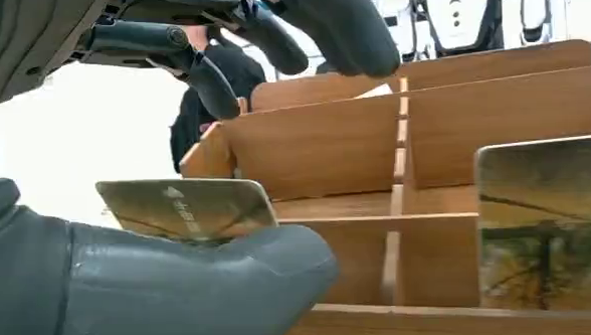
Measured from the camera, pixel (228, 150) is 0.28 meters away.
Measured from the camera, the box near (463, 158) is 0.26 meters away.
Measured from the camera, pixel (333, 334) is 0.13 meters away.
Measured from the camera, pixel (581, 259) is 0.11 meters away.
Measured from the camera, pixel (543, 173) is 0.10 meters away.
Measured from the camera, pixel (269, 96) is 0.31 meters away.
